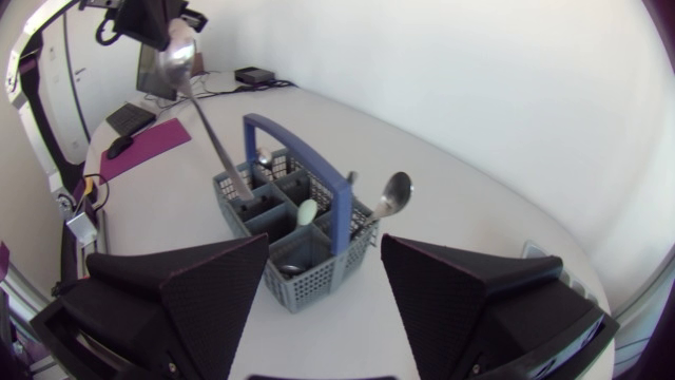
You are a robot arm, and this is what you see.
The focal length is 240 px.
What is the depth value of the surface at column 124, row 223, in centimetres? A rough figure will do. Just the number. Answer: 39
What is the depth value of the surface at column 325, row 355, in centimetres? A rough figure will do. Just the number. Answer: 26
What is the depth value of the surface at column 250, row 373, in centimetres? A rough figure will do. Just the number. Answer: 23
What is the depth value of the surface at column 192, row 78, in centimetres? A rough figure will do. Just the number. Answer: 127
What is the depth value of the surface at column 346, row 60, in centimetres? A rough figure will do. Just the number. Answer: 83
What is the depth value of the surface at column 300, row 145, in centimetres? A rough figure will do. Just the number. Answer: 25
